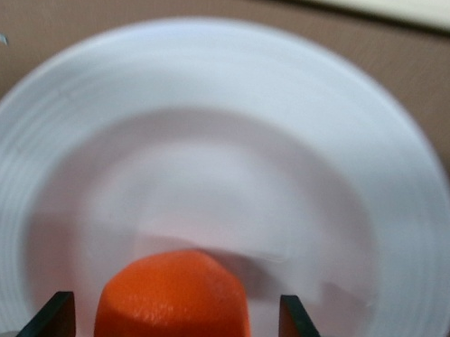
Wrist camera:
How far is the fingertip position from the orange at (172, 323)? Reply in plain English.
The gap between the jaw tips and the orange at (172, 323) is about 3.1 centimeters.

